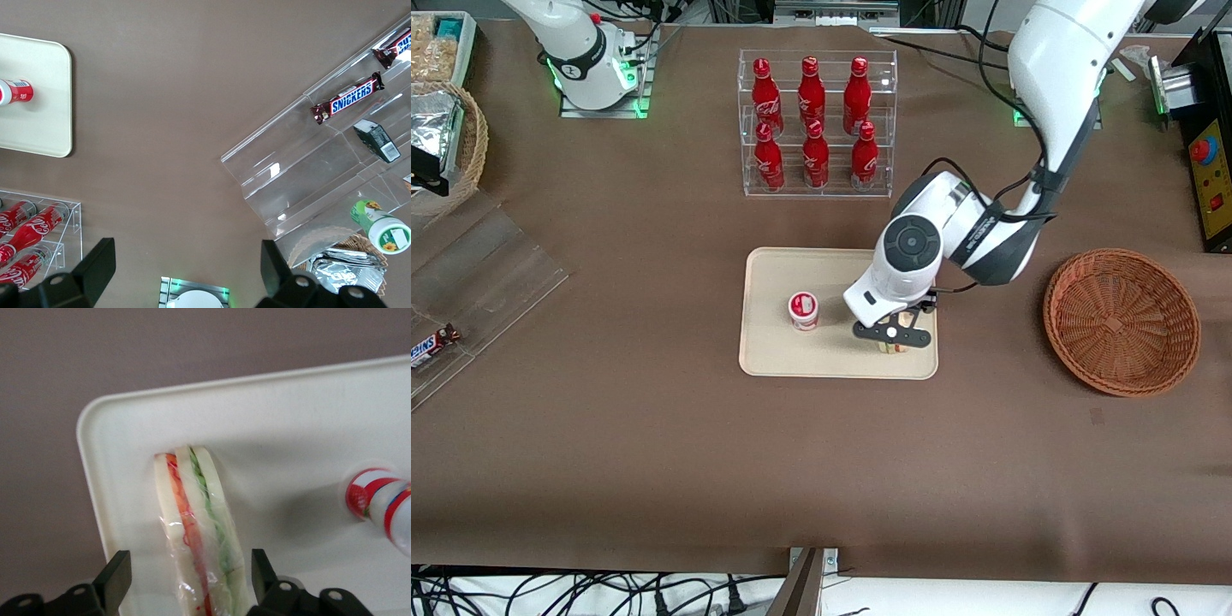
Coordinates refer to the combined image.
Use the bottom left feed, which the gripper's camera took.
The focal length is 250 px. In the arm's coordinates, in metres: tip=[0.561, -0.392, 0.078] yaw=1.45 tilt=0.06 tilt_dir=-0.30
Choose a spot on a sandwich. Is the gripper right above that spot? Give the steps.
Sandwich: at (200, 527)
Where the gripper would land: (189, 542)
Gap right in the image ≈ 0.007 m
Gap up in the image ≈ 0.008 m
Image right, in the arm's axes = (cos(yaw), sin(yaw)) = (cos(1.45), sin(1.45)) = (0.121, 0.993)
Image up, in the arm's axes = (-sin(yaw), cos(yaw)) = (-0.993, 0.121)
Move = gap right × image right + gap up × image up = 0.007 × (0.121, 0.993) + 0.008 × (-0.993, 0.121) = (-0.007, 0.008) m
Goal = tip + move = (0.561, -0.392) + (-0.007, 0.008) = (0.554, -0.384) m
Length of the move = √((-0.007)² + 0.008²) = 0.011 m
Lined up (within 0.02 m)? 0.011 < 0.02, so yes
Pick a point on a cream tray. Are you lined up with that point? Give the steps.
Cream tray: at (289, 423)
Where the gripper would land: (189, 542)
Gap right in the image ≈ 0.084 m
Gap up in the image ≈ 0.075 m
Image right, in the arm's axes = (cos(yaw), sin(yaw)) = (cos(1.45), sin(1.45)) = (0.121, 0.993)
Image up, in the arm's axes = (-sin(yaw), cos(yaw)) = (-0.993, 0.121)
Move = gap right × image right + gap up × image up = 0.084 × (0.121, 0.993) + 0.075 × (-0.993, 0.121) = (-0.064, 0.092) m
Goal = tip + move = (0.561, -0.392) + (-0.064, 0.092) = (0.497, -0.300) m
Length of the move = √((-0.064)² + 0.092²) = 0.112 m
Lined up (within 0.02 m)? 0.112 ≥ 0.02, so no
